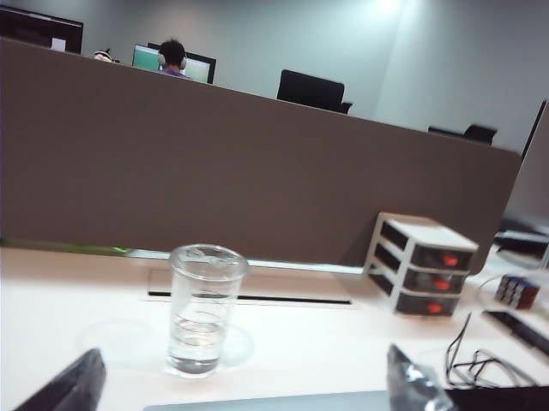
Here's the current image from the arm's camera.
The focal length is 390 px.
(1) How far is the cup from where the picture was taken? Report lengths in cm.
Solution: 44.4 centimeters
(2) Lateral offset, tool tip to the cup? Report lengths in cm.
Solution: left: 8.0 centimeters
